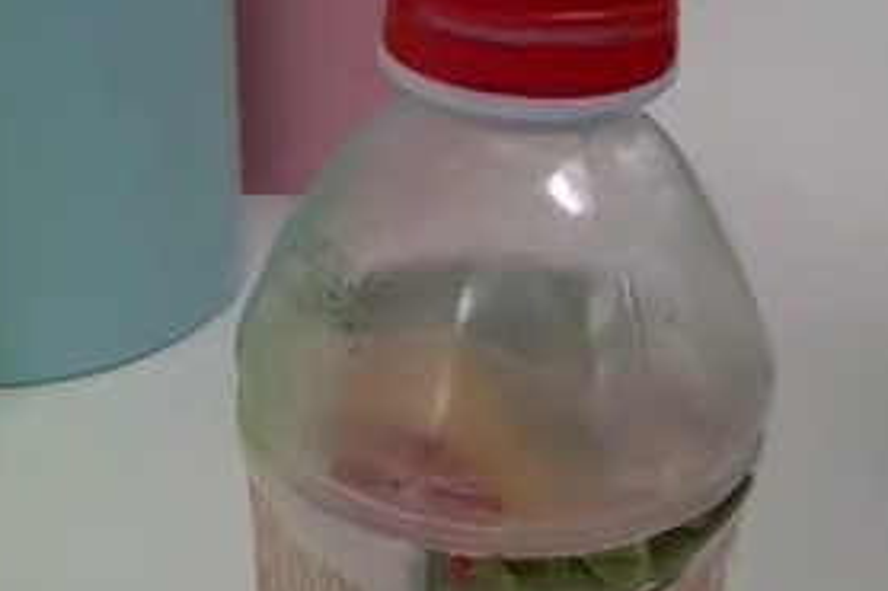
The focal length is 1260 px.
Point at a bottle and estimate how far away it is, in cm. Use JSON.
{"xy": [506, 480], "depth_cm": 13.4}
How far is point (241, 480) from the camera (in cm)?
36.7
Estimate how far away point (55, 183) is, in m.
0.36
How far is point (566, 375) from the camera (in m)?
0.13
